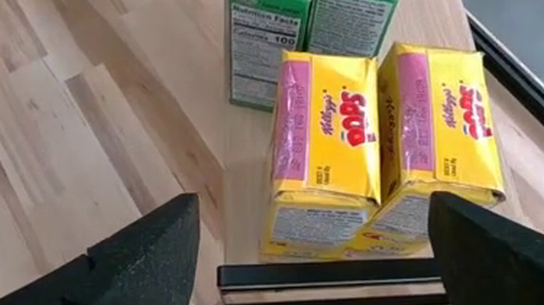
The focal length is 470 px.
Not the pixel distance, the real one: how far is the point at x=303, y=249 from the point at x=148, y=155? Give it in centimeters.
About 28 centimeters, straight-line.
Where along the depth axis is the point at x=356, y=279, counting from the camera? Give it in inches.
10 inches from the camera.
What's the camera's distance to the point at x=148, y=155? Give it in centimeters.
It's about 47 centimeters away.
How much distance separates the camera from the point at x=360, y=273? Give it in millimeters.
Close to 259 millimeters.
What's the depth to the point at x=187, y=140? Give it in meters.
0.48 meters, roughly.
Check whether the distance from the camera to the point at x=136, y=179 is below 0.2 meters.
no
